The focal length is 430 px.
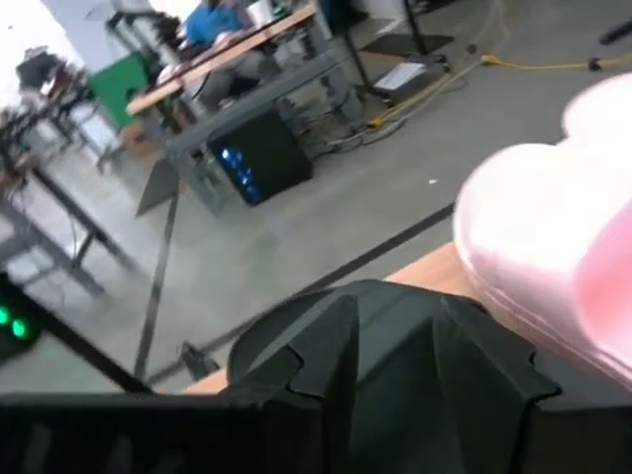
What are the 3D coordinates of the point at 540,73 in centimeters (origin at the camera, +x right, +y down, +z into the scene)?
(139.4, -102.1, 252.0)

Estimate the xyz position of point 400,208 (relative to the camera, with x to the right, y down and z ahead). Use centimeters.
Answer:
(41.9, -13.9, 207.0)

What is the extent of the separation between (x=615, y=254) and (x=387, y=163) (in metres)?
2.42

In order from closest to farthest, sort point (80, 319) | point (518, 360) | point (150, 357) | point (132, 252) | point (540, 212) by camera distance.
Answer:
point (518, 360), point (540, 212), point (150, 357), point (80, 319), point (132, 252)

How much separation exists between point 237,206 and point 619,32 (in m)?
2.71

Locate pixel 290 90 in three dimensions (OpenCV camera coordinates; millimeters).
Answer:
(-163, -965, 2842)

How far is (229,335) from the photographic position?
1.92 m

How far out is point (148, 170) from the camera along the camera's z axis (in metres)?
4.94

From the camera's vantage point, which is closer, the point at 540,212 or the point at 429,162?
the point at 540,212

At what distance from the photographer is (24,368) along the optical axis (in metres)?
2.60

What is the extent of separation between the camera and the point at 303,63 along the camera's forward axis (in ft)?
9.43

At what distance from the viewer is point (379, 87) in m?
3.20

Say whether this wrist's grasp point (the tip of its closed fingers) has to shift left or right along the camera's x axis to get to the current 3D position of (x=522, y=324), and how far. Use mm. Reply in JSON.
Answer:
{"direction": "right", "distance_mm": 73}

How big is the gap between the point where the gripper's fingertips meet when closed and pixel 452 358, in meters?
0.02

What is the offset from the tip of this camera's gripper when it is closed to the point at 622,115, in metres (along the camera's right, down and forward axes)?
(0.136, -0.083, 0.095)

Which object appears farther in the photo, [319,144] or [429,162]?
[319,144]

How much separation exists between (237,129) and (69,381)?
1624 millimetres

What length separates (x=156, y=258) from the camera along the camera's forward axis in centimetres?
297.1

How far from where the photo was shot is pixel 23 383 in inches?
96.62

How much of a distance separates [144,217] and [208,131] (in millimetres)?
1385

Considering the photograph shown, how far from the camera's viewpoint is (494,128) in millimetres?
2254

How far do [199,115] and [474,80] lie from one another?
197.2 centimetres

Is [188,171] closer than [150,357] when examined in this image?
No

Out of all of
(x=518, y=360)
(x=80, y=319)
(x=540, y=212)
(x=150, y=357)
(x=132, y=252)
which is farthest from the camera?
(x=132, y=252)

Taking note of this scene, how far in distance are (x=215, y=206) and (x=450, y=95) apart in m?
1.81

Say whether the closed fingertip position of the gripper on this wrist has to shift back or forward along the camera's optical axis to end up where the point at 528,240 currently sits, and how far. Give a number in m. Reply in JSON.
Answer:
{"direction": "forward", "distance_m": 0.054}

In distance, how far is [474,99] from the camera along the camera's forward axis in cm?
264.1
